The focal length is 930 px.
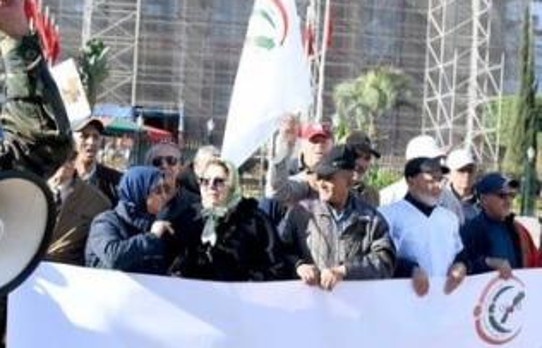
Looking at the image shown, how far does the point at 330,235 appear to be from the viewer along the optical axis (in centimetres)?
481

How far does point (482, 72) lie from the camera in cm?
3848

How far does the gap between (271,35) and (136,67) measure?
99.2ft

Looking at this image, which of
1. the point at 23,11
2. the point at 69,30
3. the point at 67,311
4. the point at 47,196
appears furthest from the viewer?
the point at 69,30

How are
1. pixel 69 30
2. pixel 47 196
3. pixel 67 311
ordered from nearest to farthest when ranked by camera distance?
pixel 47 196 < pixel 67 311 < pixel 69 30

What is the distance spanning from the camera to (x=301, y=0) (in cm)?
3853

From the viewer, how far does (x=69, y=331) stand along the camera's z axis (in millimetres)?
4328

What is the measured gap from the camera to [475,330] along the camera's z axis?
509cm

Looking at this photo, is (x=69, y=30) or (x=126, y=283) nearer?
(x=126, y=283)

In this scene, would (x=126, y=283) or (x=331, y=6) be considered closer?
(x=126, y=283)

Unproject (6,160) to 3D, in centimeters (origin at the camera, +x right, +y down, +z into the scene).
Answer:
(-60, -3, 208)

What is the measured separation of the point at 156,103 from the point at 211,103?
225 centimetres

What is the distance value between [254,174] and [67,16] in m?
12.0

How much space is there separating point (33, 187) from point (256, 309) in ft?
10.2

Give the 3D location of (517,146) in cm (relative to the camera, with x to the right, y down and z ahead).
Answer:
(907, -102, 3463)

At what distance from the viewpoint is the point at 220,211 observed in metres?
4.65

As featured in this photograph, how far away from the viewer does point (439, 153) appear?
5496 mm

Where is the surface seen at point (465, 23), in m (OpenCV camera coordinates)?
(8.08, -6.28, 38.86)

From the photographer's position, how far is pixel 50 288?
433cm

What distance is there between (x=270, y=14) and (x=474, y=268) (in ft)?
9.84

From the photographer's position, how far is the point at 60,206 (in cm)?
492

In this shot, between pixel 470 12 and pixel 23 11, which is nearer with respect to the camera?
pixel 23 11

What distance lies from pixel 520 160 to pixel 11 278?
3391 centimetres
